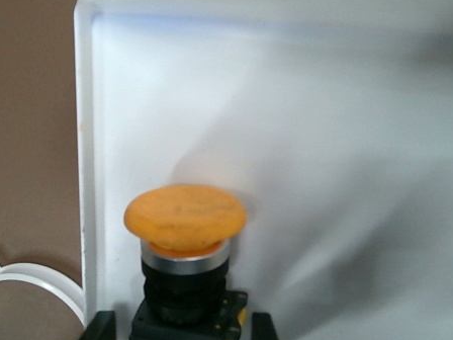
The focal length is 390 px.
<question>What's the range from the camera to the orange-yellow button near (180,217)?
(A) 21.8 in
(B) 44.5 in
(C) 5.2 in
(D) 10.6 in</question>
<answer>C</answer>
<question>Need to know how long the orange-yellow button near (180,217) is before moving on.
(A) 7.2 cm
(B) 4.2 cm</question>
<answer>B</answer>
